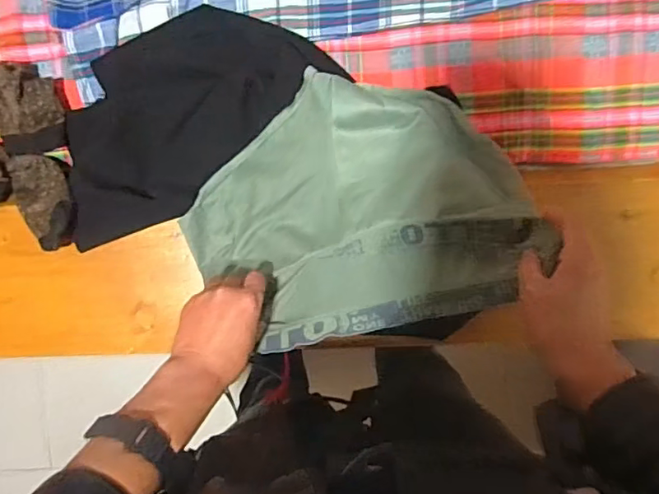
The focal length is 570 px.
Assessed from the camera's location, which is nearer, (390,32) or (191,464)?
(191,464)

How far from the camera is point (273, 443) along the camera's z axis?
0.552 metres

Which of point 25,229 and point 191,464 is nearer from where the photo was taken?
point 191,464

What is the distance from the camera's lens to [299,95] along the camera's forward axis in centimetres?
67.3

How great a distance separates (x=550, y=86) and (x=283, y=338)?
0.456 meters

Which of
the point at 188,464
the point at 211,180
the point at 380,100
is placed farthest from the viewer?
the point at 211,180

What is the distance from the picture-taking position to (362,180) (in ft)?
2.160

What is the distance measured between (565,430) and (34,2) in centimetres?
77.0

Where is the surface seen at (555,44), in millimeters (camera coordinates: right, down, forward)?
(276, -247, 721)

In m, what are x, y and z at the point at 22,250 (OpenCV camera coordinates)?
(-0.399, 0.005, 0.715)

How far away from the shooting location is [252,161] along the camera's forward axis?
0.693 m

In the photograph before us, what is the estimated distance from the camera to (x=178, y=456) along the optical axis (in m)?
0.469

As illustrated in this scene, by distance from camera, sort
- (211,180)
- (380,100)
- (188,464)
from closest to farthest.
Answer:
(188,464), (380,100), (211,180)

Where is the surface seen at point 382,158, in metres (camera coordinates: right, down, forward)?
(0.060, -0.100, 0.651)

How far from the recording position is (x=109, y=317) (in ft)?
2.380

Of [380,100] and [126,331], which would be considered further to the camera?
[126,331]

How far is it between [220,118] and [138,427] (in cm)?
38.4

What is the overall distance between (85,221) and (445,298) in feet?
1.485

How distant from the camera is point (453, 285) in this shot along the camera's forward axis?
2.056 ft

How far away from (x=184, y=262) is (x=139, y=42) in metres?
0.270

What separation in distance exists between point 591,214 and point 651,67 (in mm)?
190

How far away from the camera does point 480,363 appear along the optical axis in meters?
0.746

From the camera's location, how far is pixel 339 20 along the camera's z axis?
725 mm
